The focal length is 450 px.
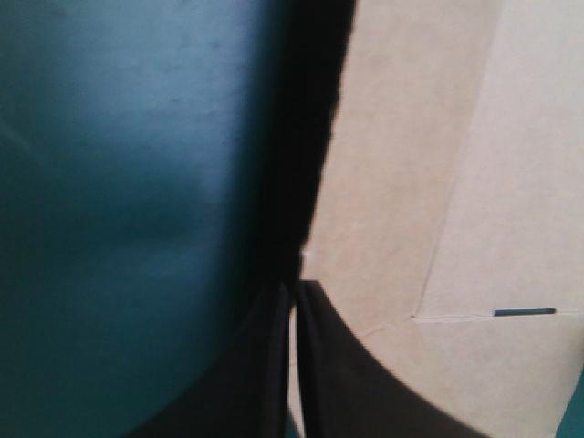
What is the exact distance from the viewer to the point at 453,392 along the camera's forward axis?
259mm

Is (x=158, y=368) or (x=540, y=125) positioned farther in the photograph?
(x=540, y=125)

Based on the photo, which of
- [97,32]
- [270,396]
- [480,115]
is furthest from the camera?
[480,115]

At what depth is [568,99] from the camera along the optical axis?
0.798 feet

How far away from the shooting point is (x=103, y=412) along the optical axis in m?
0.167

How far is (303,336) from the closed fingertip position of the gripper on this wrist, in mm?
25

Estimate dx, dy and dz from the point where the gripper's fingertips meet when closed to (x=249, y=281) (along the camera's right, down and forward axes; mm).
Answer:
(-17, 3, 61)

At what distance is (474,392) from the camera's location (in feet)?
0.882

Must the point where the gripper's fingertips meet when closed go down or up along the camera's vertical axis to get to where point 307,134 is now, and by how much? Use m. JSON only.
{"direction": "up", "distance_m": 0.055}

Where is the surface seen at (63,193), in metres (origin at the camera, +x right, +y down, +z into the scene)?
(-0.070, -0.001, 0.142)

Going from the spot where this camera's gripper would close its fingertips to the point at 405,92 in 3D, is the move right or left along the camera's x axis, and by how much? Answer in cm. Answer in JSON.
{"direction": "right", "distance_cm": 4.7}

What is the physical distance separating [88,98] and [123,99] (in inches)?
0.40

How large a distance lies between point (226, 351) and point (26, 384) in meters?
0.108

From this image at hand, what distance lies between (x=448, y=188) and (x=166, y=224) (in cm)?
13.4

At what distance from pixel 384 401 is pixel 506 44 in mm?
198

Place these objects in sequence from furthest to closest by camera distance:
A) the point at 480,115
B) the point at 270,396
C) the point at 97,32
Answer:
the point at 480,115, the point at 97,32, the point at 270,396

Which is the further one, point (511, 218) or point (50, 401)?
point (511, 218)

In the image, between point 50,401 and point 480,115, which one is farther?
point 480,115

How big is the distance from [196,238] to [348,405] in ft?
0.362

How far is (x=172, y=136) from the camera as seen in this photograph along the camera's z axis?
153 mm

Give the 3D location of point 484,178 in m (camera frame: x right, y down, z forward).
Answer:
(0.098, -0.009, 0.228)

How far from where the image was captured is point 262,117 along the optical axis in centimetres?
16.6

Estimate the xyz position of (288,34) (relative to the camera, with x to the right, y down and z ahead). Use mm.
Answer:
(0, -58, 162)

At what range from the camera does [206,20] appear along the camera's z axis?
149 mm

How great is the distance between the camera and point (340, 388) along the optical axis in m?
0.070

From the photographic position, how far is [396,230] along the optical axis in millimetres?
203

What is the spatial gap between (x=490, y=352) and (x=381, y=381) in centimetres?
22.8
